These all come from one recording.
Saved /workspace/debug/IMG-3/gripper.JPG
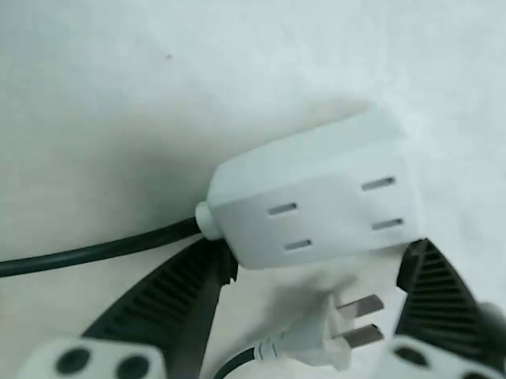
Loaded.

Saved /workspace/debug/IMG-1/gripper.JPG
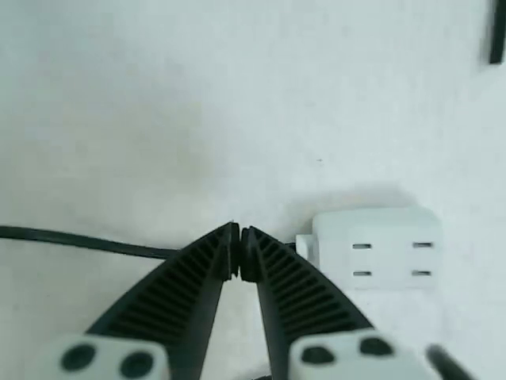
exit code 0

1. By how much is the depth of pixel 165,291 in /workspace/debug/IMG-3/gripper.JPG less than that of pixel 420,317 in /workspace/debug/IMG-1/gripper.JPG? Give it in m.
0.074 metres.
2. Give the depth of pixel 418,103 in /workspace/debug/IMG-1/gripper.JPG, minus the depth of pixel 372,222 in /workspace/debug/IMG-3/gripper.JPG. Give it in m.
0.052 metres.
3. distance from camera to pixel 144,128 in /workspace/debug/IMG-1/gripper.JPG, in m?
0.151 metres.
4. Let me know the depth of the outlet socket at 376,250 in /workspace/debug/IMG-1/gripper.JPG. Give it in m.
0.147 metres.
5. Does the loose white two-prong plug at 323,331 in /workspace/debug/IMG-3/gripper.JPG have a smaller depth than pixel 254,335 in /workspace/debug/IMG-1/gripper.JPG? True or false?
True.
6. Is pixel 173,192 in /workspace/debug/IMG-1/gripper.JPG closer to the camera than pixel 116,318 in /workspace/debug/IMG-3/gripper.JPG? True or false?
False.
